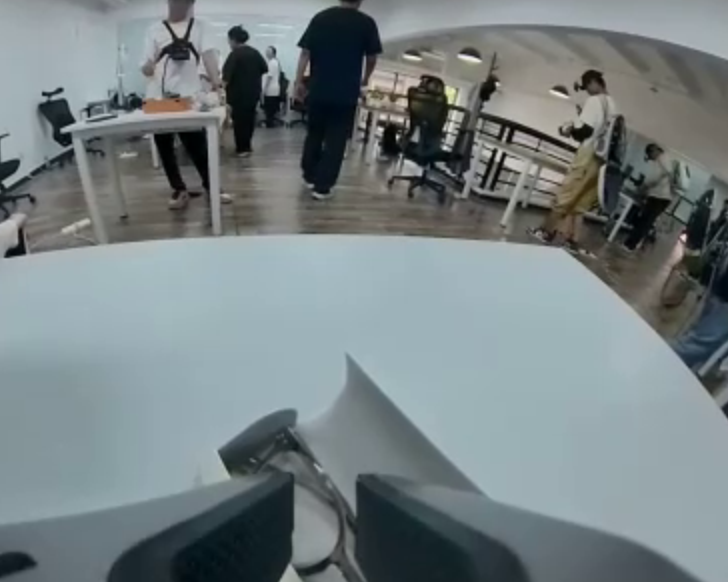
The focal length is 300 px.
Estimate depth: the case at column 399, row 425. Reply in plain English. The camera sees the case at column 399, row 425 at a depth of 0.14m.
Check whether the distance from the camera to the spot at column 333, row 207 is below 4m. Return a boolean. true
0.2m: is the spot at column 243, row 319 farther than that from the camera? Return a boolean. true
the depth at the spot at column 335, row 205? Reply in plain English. The z-distance from the camera to the spot at column 335, row 205 is 2.65m.
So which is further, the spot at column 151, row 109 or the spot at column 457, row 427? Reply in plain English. Out of the spot at column 151, row 109 and the spot at column 457, row 427, the one further from the camera is the spot at column 151, row 109.
